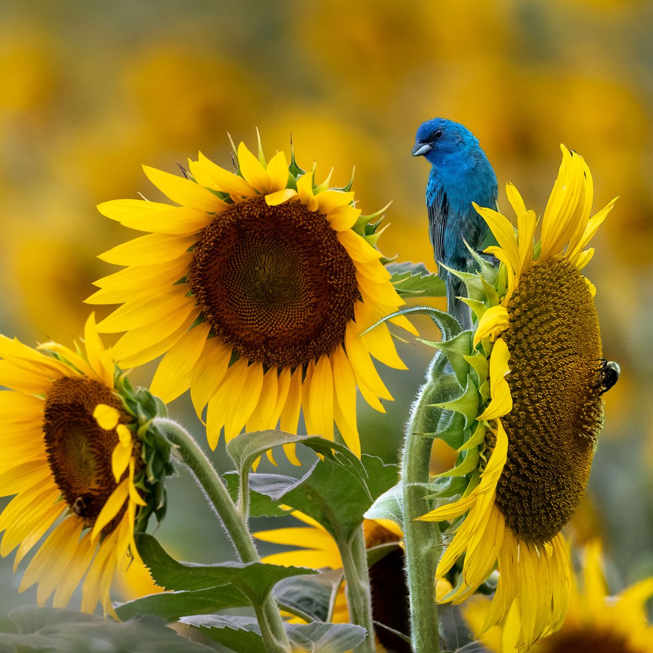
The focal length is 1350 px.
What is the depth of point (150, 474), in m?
0.711
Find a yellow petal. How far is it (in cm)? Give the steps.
Location: (149, 249)
Edge pixels: (98, 257), (196, 240)
Span in pixels = √((196 - 98)² + (257 - 240)²) = 99 px
Real span ≈ 6.1 cm
Distance from the camera = focal length × real span / span in pixels = 1350 × 6.1 / 99 = 83.2 cm
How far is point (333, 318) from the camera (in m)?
0.859
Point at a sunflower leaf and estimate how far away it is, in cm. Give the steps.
Location: (213, 574)
Edge pixels: (143, 561), (316, 572)
Span in pixels = √((316 - 143)² + (572 - 561)²) = 173 px
Real span ≈ 9.3 cm
Distance from the camera = focal length × real span / span in pixels = 1350 × 9.3 / 173 = 72.6 cm
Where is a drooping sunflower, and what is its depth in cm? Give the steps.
Location: (252, 297)
Edge pixels: (114, 200), (388, 399)
Span in pixels = √((388 - 114)² + (399 - 200)²) = 339 px
Real span ≈ 21.3 cm
Distance from the camera = focal length × real span / span in pixels = 1350 × 21.3 / 339 = 84.8 cm
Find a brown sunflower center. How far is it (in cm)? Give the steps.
Location: (549, 399)
Edge pixels: (539, 542), (559, 257)
Span in pixels = √((559 - 539)² + (542 - 257)²) = 286 px
Real span ≈ 16.4 cm
Distance from the camera = focal length × real span / span in pixels = 1350 × 16.4 / 286 = 77.4 cm
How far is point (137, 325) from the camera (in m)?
0.832
